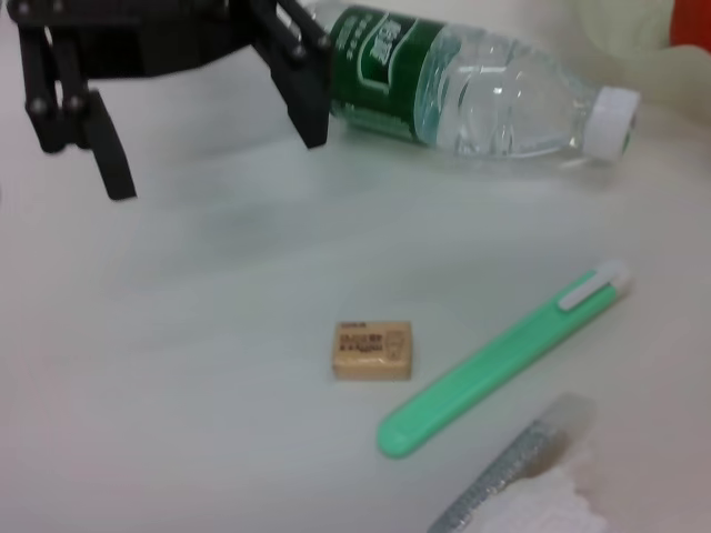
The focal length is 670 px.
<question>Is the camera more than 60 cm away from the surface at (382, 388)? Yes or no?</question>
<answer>No.</answer>
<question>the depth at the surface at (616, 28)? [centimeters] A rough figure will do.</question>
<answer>About 40 cm.</answer>
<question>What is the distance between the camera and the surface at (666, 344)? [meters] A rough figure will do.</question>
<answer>About 0.27 m.</answer>
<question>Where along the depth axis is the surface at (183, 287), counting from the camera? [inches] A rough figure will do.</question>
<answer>About 13 in.</answer>
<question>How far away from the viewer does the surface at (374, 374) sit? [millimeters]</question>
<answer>About 275 mm.</answer>
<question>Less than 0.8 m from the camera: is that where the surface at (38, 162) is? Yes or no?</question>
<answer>Yes.</answer>
